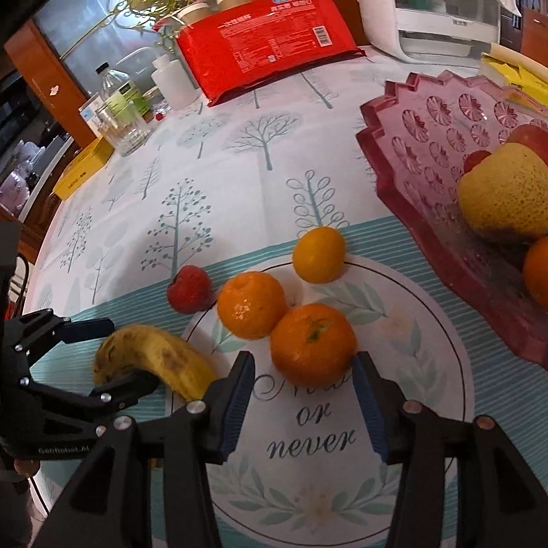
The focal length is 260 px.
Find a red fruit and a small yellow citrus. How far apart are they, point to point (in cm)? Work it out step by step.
Red fruit: at (189, 289), depth ≈ 15.7 cm
Small yellow citrus: at (318, 254), depth ≈ 14.6 cm
Gap across the image ≈ 8.6 cm
Depth gap = 15.7 − 14.6 = 1.1 cm
Straight-line distance = √(gap across the image² + depth gap²) = √(8.6² + 1.1²) = 8.7 cm
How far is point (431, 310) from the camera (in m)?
0.145
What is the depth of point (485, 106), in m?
0.150
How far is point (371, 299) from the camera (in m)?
0.156
